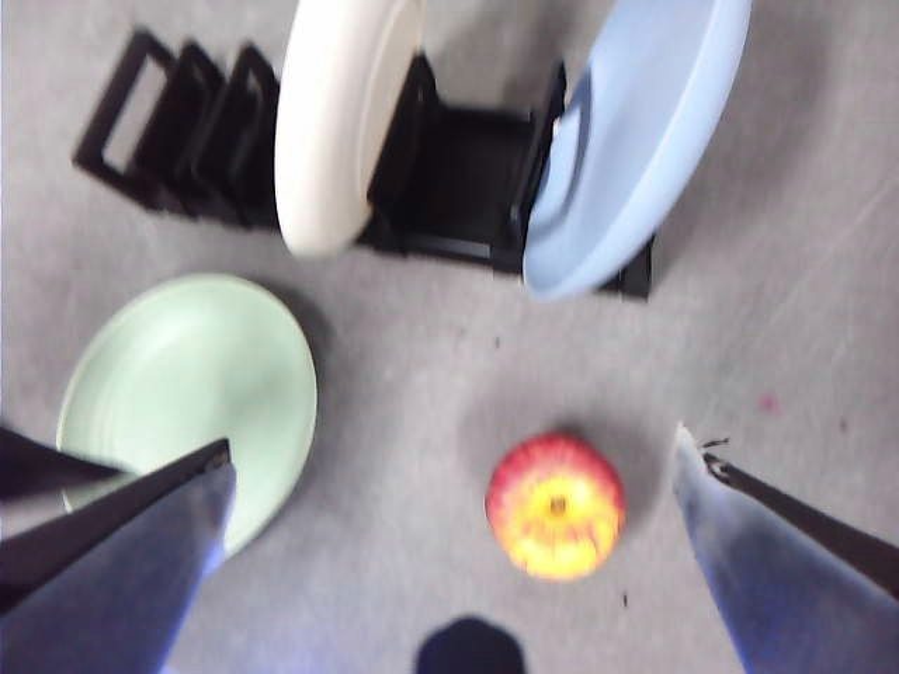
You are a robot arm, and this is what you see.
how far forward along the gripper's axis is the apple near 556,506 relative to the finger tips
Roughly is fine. around 14 cm
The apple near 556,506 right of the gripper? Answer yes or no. yes
